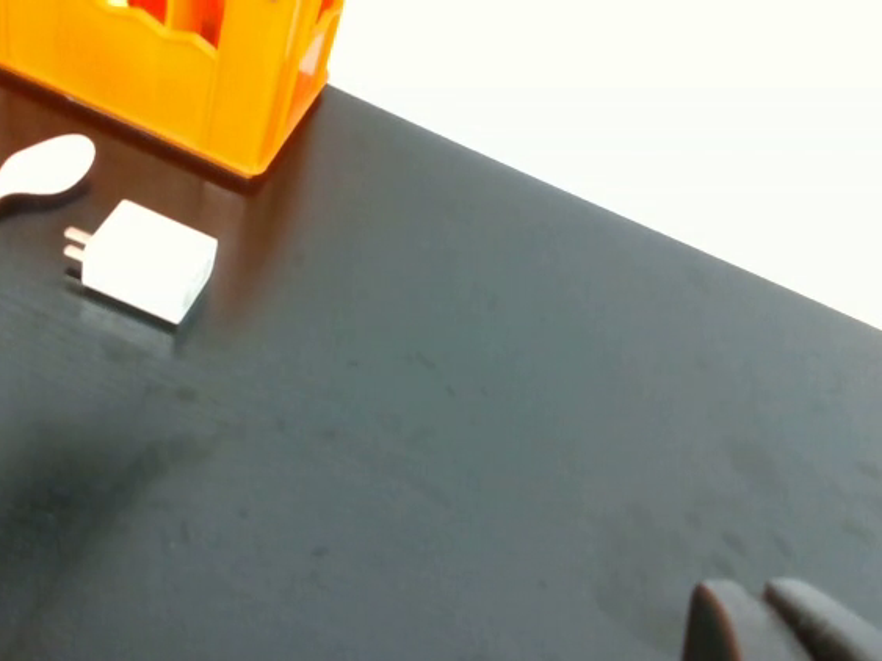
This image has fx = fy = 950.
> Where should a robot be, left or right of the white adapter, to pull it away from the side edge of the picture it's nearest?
Right.
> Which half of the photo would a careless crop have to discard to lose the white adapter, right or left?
Left.
